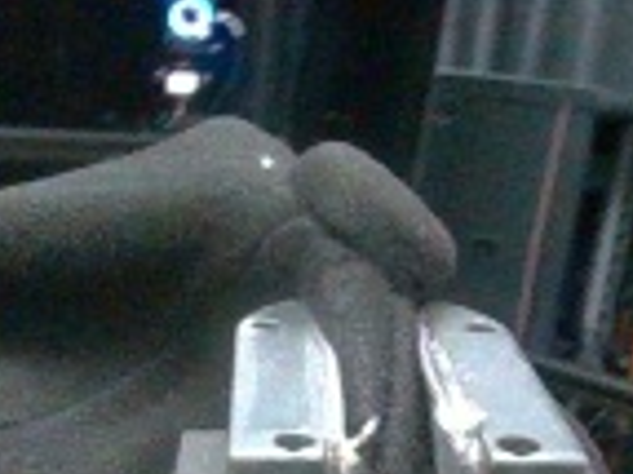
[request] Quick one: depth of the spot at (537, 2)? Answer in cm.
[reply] 213 cm
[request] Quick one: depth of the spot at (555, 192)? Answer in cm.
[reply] 164 cm
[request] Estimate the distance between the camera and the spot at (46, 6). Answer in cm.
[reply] 154 cm
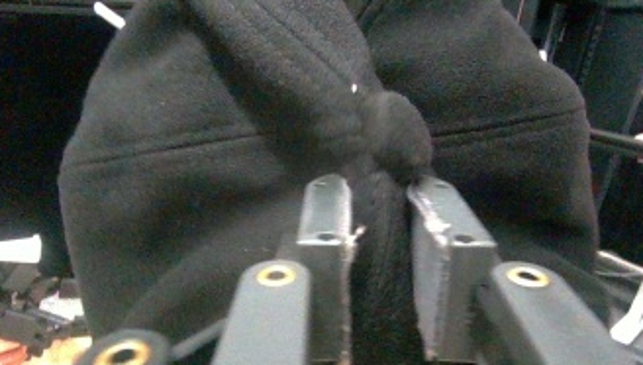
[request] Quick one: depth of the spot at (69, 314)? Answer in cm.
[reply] 50 cm
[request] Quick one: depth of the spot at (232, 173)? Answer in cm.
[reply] 13 cm
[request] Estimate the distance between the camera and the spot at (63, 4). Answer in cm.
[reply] 97 cm
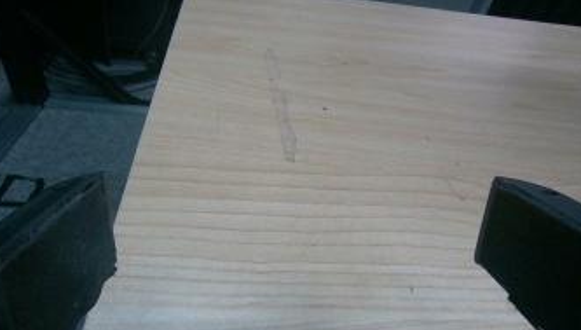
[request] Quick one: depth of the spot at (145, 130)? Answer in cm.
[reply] 20 cm
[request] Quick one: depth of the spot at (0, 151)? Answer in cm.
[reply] 95 cm
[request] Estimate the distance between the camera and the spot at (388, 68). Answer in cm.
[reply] 32 cm
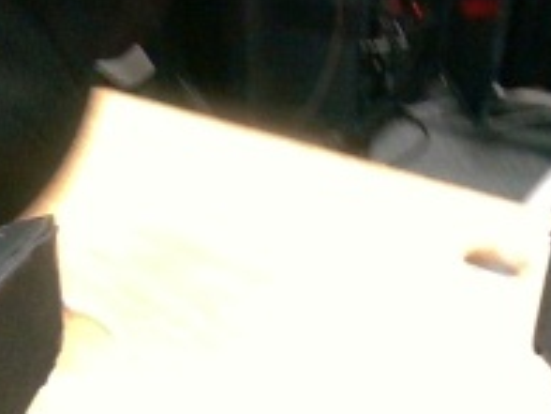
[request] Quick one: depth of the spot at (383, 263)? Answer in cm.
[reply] 48 cm
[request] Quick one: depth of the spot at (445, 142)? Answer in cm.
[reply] 205 cm
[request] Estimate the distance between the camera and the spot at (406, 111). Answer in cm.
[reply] 218 cm
